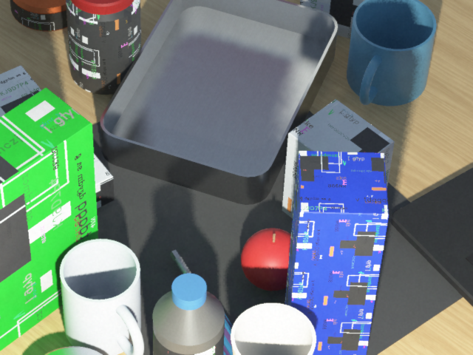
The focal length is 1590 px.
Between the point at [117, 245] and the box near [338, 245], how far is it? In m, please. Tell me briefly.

I'd say 0.23 meters.

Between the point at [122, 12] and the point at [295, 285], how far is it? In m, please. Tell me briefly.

I'd say 0.39 meters.

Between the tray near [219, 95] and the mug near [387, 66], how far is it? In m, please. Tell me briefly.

I'd say 0.18 meters.

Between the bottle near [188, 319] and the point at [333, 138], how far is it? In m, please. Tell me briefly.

I'd say 0.25 meters.

